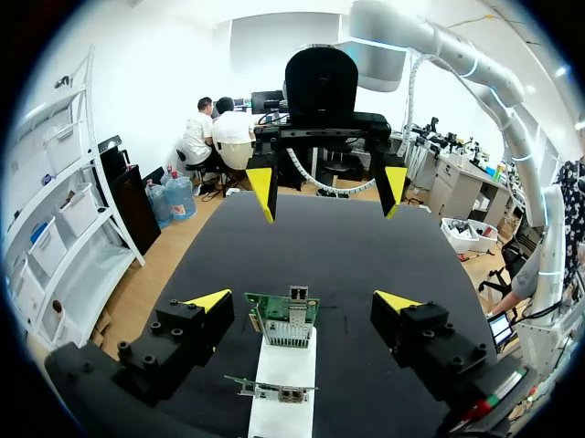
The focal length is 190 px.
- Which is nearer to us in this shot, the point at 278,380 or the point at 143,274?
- the point at 278,380
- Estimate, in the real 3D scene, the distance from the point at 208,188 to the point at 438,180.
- 8.7 feet
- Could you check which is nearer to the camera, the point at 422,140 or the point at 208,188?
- the point at 422,140
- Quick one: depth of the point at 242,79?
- 7.2 feet
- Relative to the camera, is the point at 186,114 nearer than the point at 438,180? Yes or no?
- no
